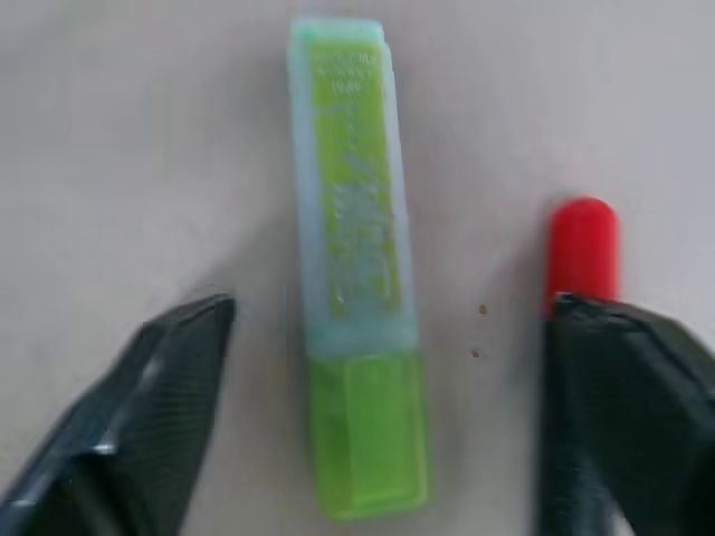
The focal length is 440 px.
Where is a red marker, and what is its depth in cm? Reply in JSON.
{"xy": [581, 239], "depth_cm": 11.3}
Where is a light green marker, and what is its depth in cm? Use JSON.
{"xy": [358, 268], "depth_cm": 9.4}
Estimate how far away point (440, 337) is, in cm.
10.5
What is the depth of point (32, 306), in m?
0.091
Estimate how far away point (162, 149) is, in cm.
10.0
